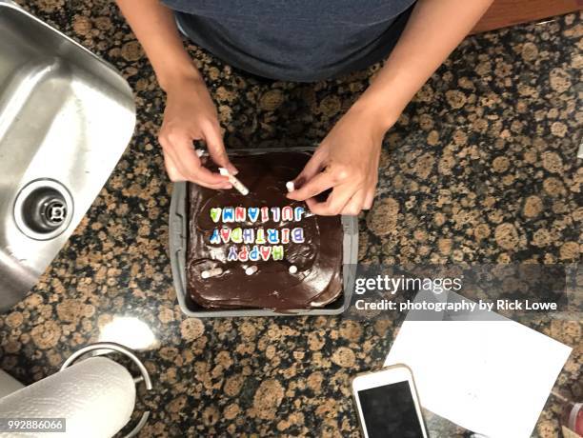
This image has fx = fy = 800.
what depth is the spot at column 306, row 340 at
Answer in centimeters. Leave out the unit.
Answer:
111.6
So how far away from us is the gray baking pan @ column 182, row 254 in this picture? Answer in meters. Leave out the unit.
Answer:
1.094
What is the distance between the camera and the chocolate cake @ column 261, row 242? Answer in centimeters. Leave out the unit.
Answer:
107.2
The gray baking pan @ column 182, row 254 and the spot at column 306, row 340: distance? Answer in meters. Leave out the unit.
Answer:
0.210
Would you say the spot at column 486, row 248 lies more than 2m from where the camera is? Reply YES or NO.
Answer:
NO.
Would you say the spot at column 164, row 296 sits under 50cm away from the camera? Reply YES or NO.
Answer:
NO.
